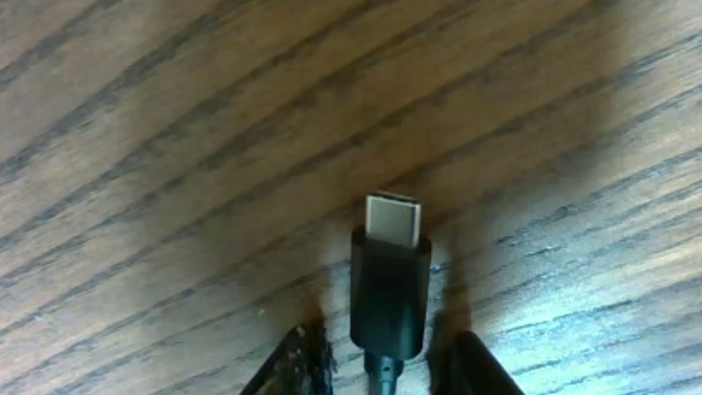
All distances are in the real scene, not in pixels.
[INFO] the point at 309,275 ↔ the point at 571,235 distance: 4.2 centimeters
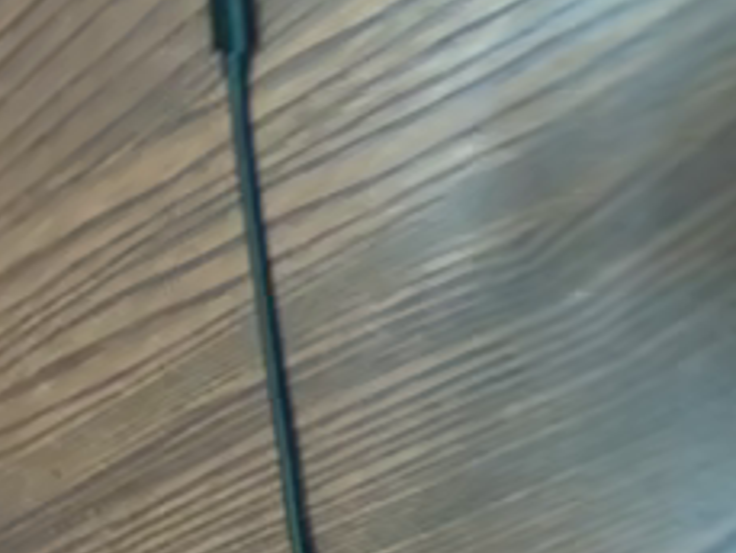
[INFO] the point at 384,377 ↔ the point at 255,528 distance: 6.3 centimeters
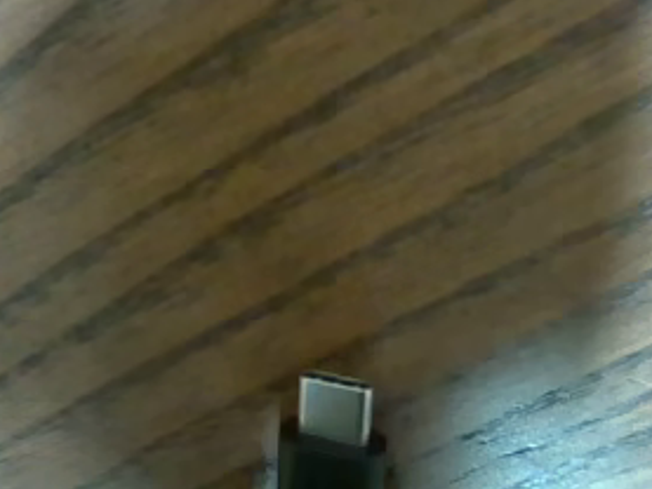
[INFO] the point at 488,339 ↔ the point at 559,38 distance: 3.2 centimeters
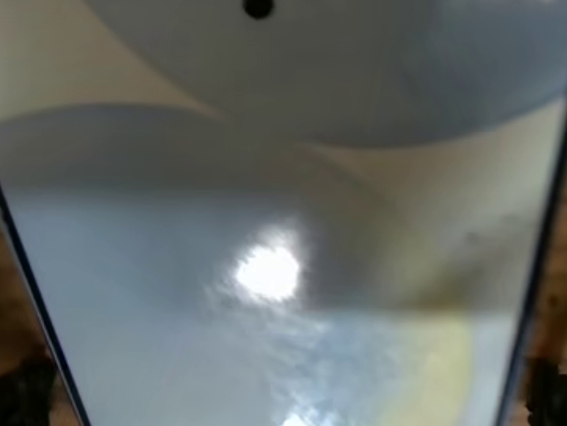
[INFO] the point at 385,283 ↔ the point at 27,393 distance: 6.5 centimeters
